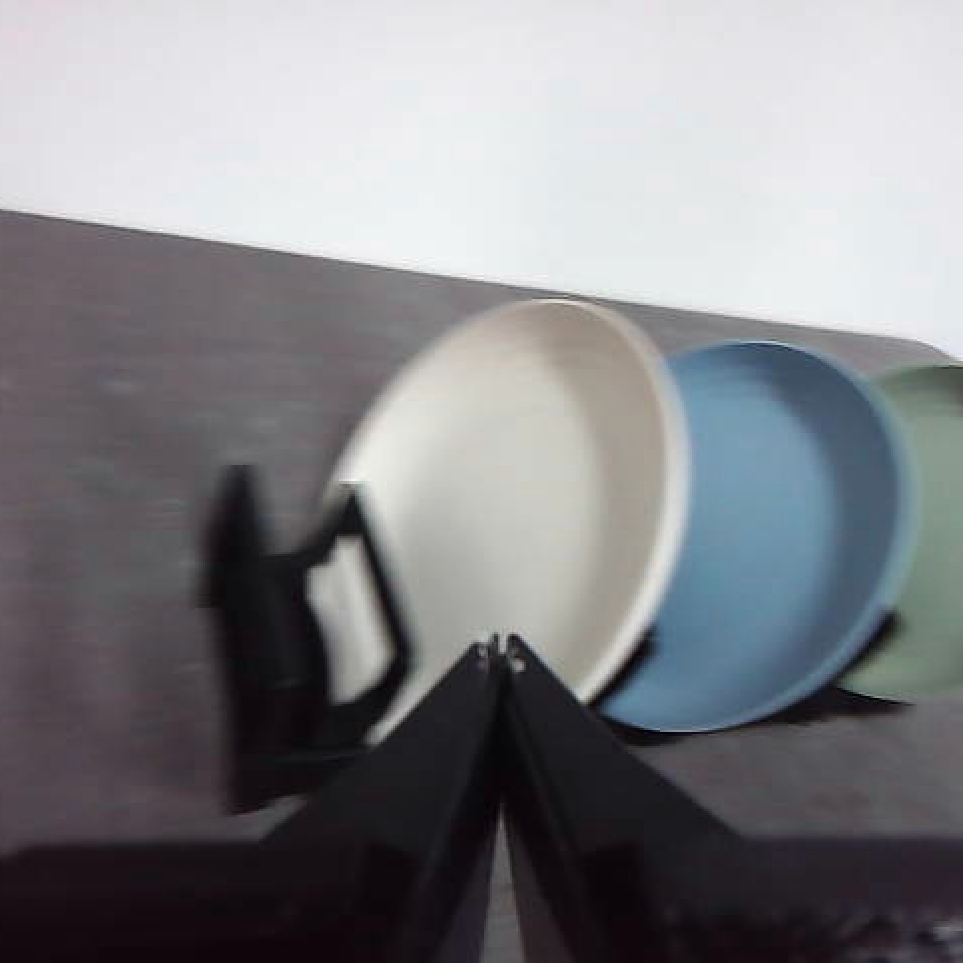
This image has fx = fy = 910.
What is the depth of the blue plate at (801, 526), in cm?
43.7
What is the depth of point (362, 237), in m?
0.760
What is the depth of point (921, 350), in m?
1.110
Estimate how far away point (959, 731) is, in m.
0.567
